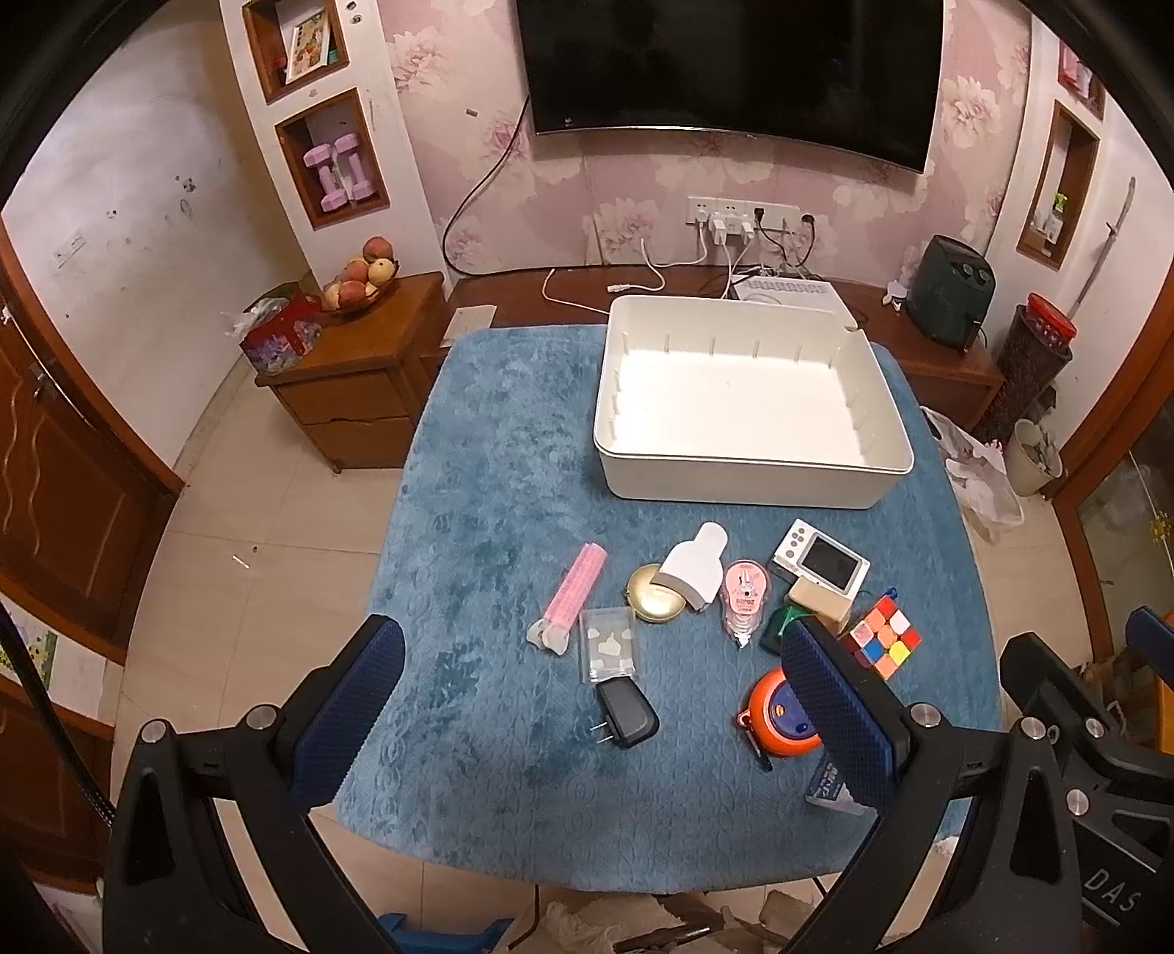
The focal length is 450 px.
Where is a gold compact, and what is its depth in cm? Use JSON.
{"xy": [654, 597], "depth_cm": 37.5}
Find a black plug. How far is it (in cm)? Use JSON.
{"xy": [623, 712], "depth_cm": 31.9}
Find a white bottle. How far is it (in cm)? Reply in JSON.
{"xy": [692, 561], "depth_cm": 37.7}
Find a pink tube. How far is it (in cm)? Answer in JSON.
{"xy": [577, 588], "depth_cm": 37.9}
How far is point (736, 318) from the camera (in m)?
0.502
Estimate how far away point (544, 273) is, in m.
1.252
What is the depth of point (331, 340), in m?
0.997
